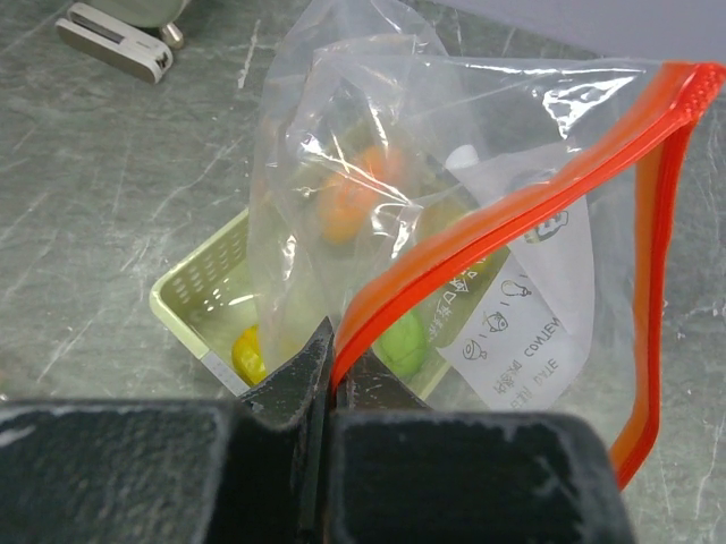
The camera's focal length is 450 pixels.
* **range the pale yellow-green tray at <199, 295> to pixel <276, 22>:** 35.2 centimeters
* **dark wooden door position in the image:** Can't see any dark wooden door
* **more distant: pixel <38, 136> or pixel <504, 213>:** Pixel <38, 136>
* **pixel <70, 220> range from camera:** 40.3 centimeters
